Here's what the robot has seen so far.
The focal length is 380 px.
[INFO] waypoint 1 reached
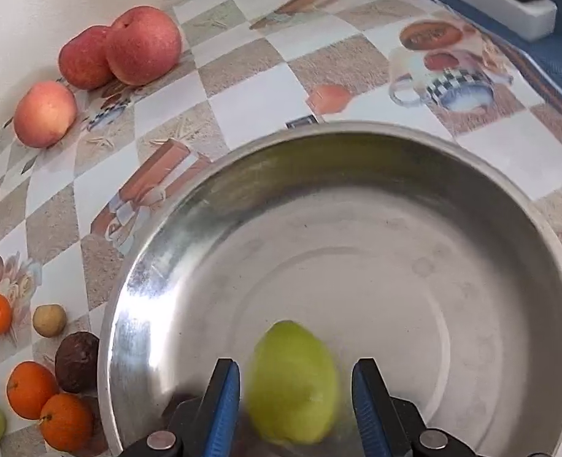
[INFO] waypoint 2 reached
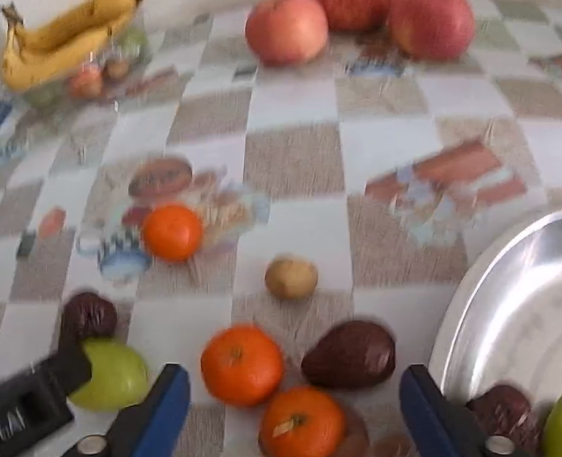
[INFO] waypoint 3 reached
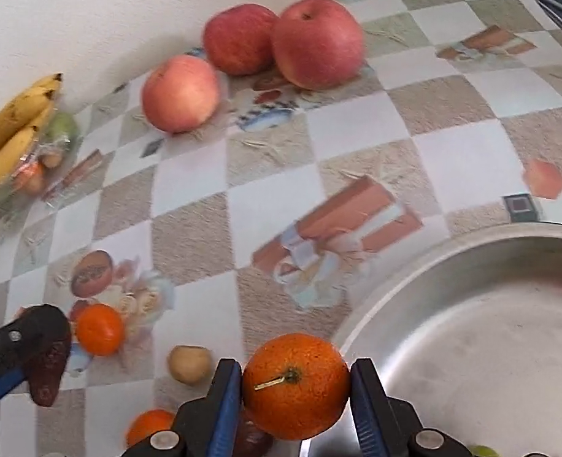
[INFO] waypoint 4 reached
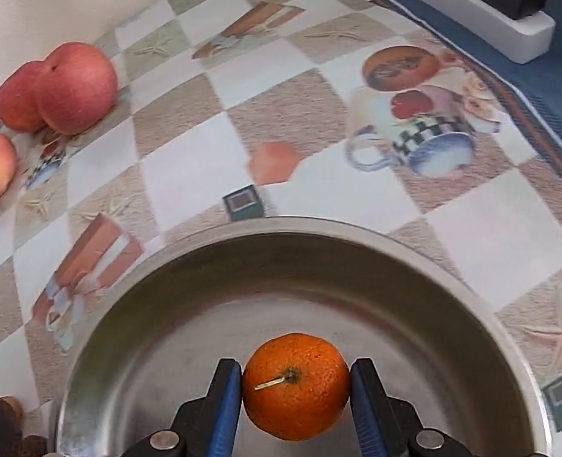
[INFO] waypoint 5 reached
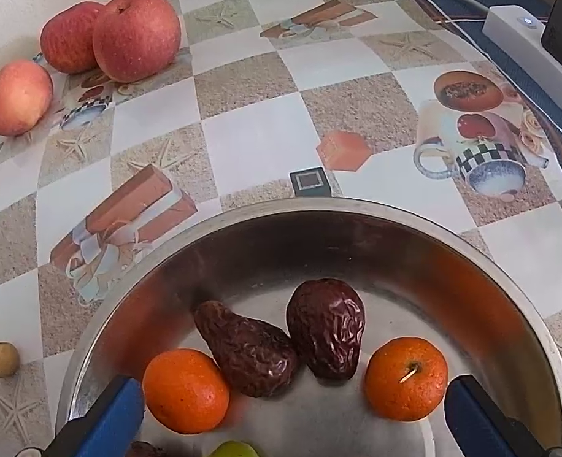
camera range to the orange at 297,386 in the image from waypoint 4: 4.2 inches
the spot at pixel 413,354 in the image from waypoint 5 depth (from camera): 5.7 inches
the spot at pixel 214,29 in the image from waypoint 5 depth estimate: 12.7 inches
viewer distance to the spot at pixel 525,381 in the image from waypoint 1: 5.5 inches
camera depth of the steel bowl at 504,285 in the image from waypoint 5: 5.8 inches
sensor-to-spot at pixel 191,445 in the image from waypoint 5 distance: 6.3 inches
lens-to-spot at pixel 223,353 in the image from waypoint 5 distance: 6.0 inches
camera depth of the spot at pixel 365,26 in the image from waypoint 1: 11.2 inches
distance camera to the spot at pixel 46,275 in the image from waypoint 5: 8.5 inches
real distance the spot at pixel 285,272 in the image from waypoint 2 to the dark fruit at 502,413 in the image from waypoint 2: 4.9 inches
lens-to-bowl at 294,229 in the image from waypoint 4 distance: 6.7 inches
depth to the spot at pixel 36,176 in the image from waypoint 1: 13.1 inches
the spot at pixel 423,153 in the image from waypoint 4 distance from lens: 8.0 inches
